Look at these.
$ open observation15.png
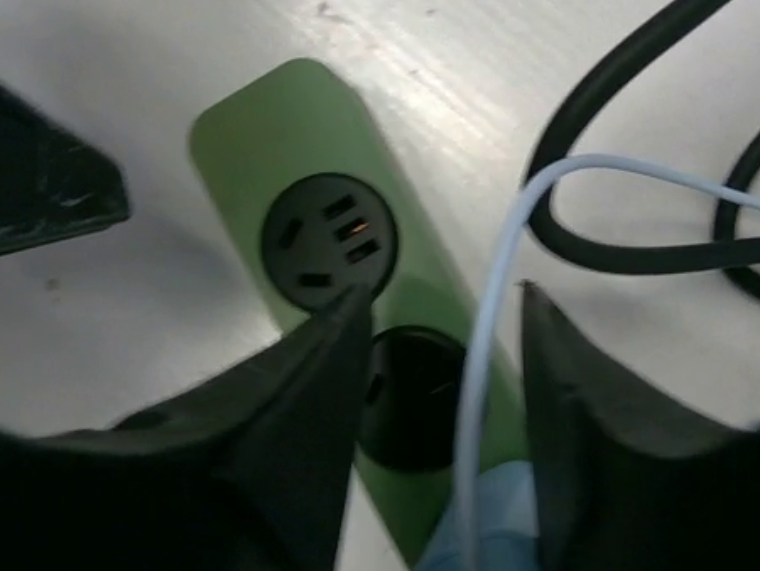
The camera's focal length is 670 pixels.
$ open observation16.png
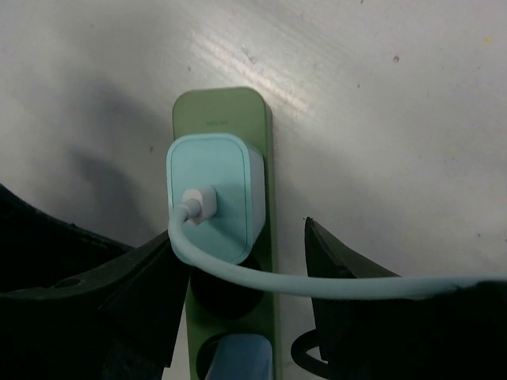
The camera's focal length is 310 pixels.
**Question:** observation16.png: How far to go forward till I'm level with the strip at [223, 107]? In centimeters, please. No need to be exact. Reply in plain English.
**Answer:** 4 cm more.

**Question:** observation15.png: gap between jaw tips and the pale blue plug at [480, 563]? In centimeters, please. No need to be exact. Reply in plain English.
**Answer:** 5 cm from the fingertips.

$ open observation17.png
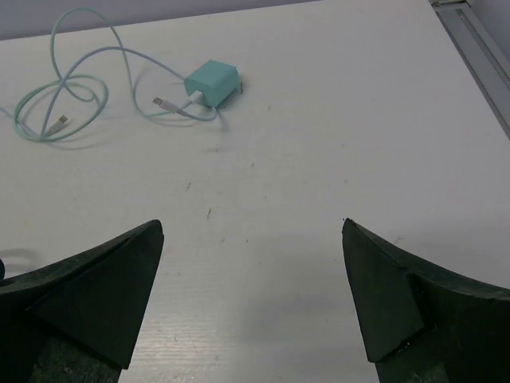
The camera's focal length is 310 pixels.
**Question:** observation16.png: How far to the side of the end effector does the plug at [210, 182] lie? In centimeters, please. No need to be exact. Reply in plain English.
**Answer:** Roughly 1 cm left.

